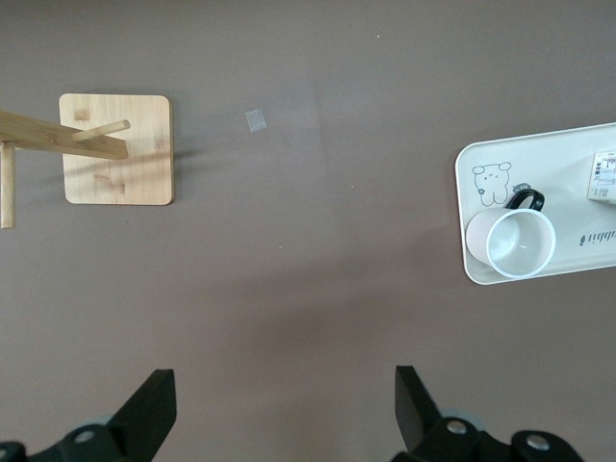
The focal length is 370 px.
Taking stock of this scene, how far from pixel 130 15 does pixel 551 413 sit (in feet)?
2.970

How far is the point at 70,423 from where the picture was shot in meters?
0.612

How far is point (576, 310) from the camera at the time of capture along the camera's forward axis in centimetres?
59.5

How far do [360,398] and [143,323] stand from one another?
37.1 cm

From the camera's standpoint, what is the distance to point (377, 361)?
23.71 inches

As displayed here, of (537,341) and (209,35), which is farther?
(537,341)

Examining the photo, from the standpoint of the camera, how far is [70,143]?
415mm

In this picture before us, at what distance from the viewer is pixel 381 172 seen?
56.3 cm

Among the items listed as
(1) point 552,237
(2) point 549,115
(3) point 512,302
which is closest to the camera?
(1) point 552,237

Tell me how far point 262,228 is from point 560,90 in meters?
0.491

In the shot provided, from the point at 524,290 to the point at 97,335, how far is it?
0.685 metres

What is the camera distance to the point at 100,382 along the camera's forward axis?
0.603 meters

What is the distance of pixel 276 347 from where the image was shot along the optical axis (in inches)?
23.53

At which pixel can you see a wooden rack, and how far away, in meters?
(117, 149), 0.523 meters

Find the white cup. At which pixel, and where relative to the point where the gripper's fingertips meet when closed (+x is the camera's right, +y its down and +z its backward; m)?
[521,243], offset (0.338, -0.048, -0.414)

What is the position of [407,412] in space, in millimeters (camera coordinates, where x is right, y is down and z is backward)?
(34, 62, -130)

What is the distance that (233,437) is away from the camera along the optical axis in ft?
2.027

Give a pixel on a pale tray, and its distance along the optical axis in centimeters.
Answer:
(568, 163), 56.3 centimeters

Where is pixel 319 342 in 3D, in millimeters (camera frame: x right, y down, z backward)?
(13, 171, -597)

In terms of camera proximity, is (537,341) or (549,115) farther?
(537,341)
